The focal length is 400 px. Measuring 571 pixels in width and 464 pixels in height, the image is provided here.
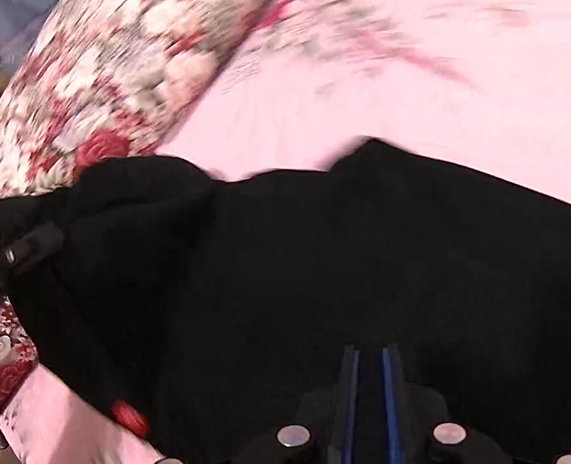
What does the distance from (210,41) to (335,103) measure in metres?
0.237

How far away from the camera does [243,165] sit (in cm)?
35.9

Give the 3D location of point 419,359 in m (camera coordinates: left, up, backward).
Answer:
(-0.064, -0.062, -0.178)

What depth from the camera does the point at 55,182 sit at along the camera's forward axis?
0.392m

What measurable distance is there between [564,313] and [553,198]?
0.241 feet

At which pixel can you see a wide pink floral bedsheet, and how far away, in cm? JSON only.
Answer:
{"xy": [537, 48], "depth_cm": 25.8}

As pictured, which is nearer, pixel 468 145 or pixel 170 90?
pixel 468 145

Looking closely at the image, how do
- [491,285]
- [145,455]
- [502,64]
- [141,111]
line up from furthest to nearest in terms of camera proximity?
[141,111], [502,64], [145,455], [491,285]

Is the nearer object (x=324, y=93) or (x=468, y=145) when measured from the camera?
(x=468, y=145)

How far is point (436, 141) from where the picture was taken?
263mm

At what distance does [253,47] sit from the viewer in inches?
18.87

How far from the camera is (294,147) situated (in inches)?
13.21

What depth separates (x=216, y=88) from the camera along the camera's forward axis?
475mm

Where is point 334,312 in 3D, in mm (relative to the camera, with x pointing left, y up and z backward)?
(-27, -44, -215)

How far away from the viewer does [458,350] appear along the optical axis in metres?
0.172

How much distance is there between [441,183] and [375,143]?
0.066 m

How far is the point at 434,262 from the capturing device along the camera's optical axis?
204 mm

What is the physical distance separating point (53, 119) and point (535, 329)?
524mm

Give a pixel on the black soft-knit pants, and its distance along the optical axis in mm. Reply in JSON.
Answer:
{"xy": [439, 288], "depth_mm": 195}
